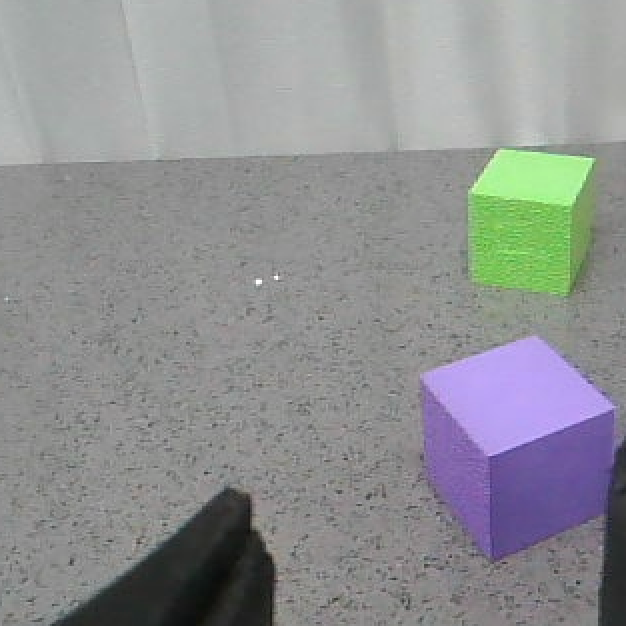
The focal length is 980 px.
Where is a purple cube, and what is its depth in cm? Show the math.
Pixel: (521, 433)
Edge pixels: (482, 352), (560, 530)
Span in pixels = sqrt((560 - 482)^2 + (530 - 352)^2) = 194 px
Actual span ≈ 8.2 cm
Depth = focal length * actual span / span in pixels = 980 * 8.2 / 194 = 41.4 cm
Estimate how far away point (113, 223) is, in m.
0.664
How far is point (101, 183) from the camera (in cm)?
71.6
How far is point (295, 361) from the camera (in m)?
0.529
